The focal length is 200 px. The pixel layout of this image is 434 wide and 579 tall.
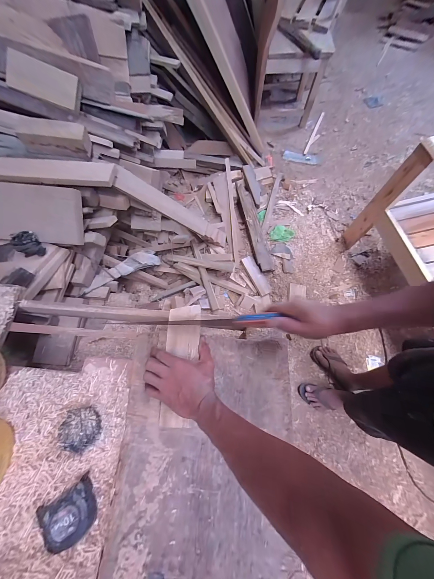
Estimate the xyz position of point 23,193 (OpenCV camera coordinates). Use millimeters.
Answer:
(-693, -344, 730)

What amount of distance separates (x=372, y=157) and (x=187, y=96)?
1517mm

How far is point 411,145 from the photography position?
66.18 inches

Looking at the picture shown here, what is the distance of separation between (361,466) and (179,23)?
7.910 ft

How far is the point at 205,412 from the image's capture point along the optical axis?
0.358 m

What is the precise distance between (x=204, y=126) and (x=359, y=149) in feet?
4.375

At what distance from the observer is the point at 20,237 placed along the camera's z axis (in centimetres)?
69.1

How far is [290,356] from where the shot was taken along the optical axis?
1.190m

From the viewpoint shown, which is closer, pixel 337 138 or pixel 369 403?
pixel 369 403

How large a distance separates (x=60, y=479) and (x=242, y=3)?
2202mm

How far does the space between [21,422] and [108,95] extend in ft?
3.761

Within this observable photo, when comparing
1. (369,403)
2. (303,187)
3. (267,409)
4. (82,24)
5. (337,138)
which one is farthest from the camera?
(337,138)

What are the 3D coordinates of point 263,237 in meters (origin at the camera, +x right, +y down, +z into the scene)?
(0.297, -0.335, 1.306)

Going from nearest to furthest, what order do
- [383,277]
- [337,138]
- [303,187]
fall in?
[383,277] < [303,187] < [337,138]

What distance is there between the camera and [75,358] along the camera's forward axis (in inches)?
31.67

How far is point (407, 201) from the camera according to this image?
1.019 metres

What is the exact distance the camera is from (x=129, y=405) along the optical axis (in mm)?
448

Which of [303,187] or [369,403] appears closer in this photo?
[369,403]

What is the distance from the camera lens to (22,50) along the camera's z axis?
703 mm

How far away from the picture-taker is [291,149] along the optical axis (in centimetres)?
174.5

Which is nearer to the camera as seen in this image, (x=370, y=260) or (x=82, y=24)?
(x=82, y=24)

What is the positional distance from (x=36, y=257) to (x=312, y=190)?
176.4 cm

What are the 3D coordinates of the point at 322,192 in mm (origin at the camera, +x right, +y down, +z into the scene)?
(821, -754, 1583)
